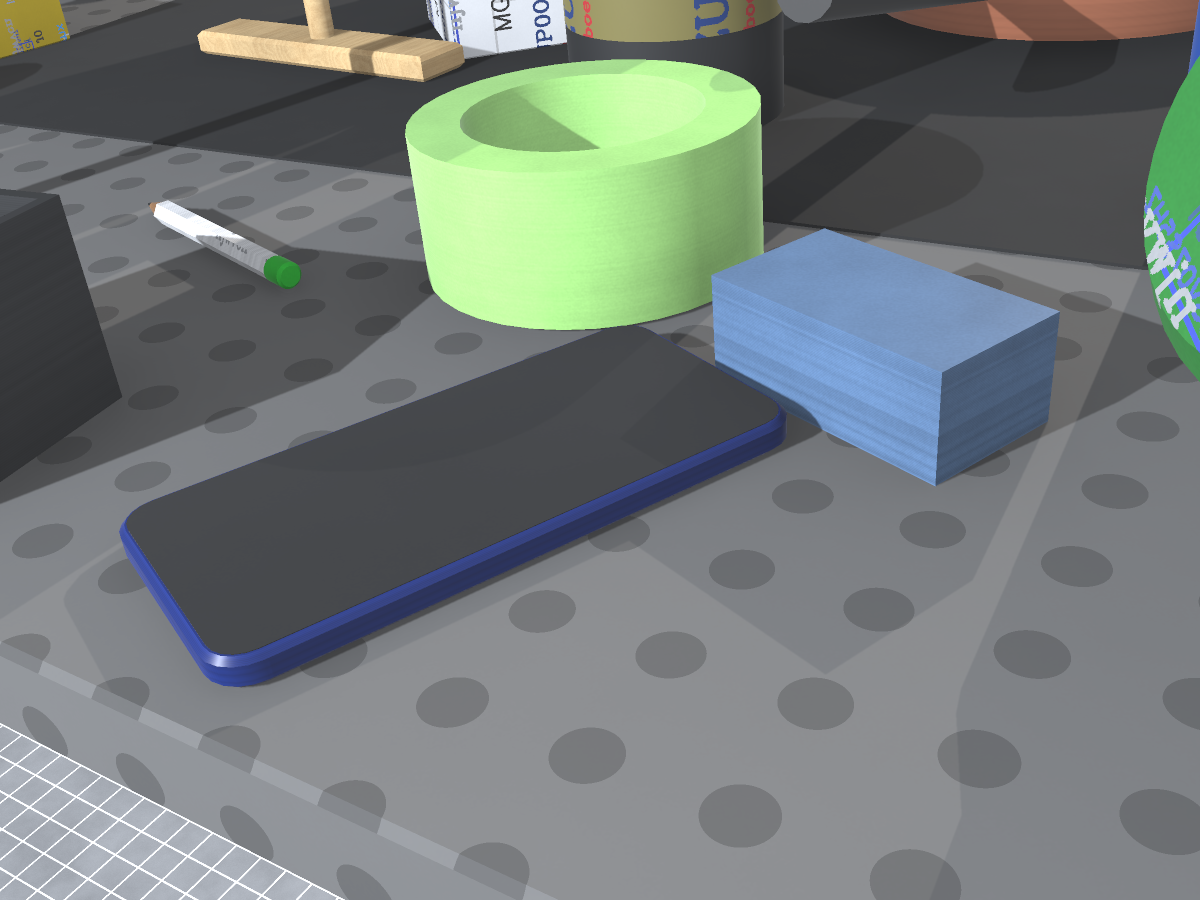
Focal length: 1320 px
Operator: Give me the range from the camera to the pencil located at [228, 244].
Robot: 44.9 centimetres
Operator: Let me know how far beyond the spot at pixel [931, 192] the spot at pixel [374, 168] sits along the viewing direction.
Robot: 7.0 centimetres
Operator: I want to know how far the block located at [887, 351] is from the camera.
Robot: 29.9 centimetres
Operator: Depth reading at the phone located at [436, 498]?
Robot: 30.1 centimetres
